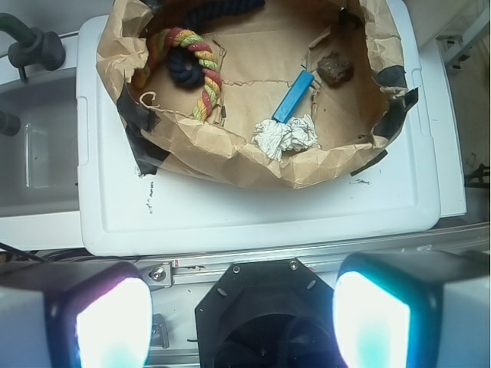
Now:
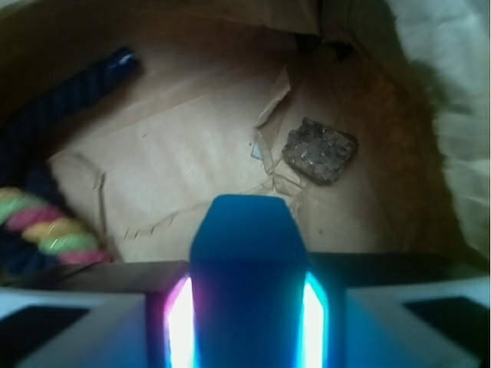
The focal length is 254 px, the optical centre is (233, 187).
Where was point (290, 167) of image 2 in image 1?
[318, 75]
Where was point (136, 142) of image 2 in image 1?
[247, 41]
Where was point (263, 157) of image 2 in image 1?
[307, 66]
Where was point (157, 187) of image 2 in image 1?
[251, 65]
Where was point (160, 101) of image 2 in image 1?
[265, 26]
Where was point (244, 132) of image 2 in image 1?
[301, 53]
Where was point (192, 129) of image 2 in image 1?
[276, 43]
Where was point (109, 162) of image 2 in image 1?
[231, 46]
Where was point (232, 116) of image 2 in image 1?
[297, 43]
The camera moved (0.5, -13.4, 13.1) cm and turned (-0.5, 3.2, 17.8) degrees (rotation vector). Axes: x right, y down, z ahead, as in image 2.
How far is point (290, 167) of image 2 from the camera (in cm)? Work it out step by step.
Match in image 1: (318, 75)
Lens distortion: small
Corrected for the turn = (318, 75) rotated by (0.5, -3.2, -17.8) degrees = (265, 56)
Parallax in y = 56 − 167 = -111 px
Pixels from centre = 56 − 187 = -131 px
Depth = (focal length × move down − pixels from centre × move ahead) ÷ parallax = (254 × (-13.4) − (-131) × 13.1) ÷ (-111) = (-3403.6 − (-1716.1)) ÷ (-111) = -1687.5 ÷ (-111) = 15.2 cm
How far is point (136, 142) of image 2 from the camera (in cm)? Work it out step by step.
Match in image 1: (247, 41)
Lens distortion: small
Corrected for the turn = (247, 41) rotated by (0.5, -3.2, -17.8) degrees = (187, 42)
Parallax in y = 42 − 142 = -100 px
Pixels from centre = 42 − 187 = -145 px
Depth = (focal length × move down − pixels from centre × move ahead) ÷ parallax = (254 × (-13.4) − (-145) × 13.1) ÷ (-100) = (-3403.6 − (-1899.5)) ÷ (-100) = -1504.1 ÷ (-100) = 15.0 cm
